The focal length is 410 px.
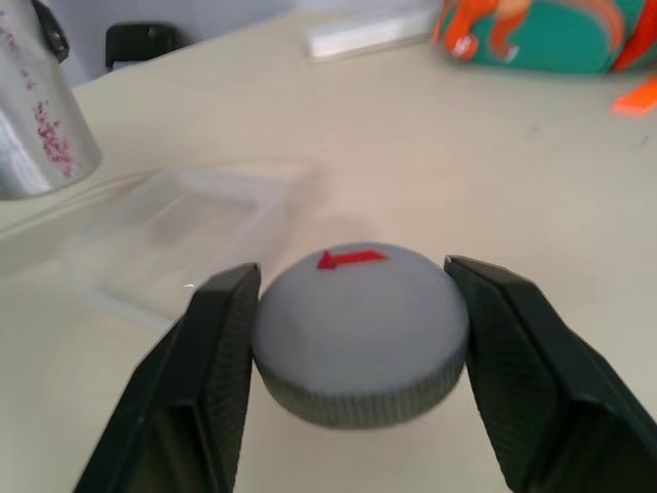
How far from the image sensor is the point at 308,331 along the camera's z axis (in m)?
0.08

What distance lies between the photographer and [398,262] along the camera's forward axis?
0.10m

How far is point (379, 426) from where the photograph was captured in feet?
0.23

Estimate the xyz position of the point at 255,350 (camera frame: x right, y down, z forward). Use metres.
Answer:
(-0.014, 0.021, 0.082)

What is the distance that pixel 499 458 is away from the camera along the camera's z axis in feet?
0.24

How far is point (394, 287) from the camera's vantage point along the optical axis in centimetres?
8.9

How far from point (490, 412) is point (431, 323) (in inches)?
0.76

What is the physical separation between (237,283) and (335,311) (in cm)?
2.1

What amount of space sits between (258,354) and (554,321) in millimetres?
54

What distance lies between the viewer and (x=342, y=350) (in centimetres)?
7.6

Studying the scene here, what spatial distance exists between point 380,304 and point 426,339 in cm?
1.3

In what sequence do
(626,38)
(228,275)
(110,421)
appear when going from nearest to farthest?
1. (110,421)
2. (228,275)
3. (626,38)

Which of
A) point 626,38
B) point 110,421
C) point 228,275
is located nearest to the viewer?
point 110,421

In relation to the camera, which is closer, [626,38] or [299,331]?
[299,331]

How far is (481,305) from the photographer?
7.9 cm

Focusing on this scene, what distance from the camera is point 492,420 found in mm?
75

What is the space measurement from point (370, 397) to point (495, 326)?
0.03m

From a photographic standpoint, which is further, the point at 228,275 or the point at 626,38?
the point at 626,38

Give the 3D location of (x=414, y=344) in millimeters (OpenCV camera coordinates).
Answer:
(17, 18, 75)

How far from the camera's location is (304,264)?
0.10m

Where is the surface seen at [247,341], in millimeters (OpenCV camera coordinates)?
(-15, 20, 82)

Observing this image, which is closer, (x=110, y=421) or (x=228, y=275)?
(x=110, y=421)
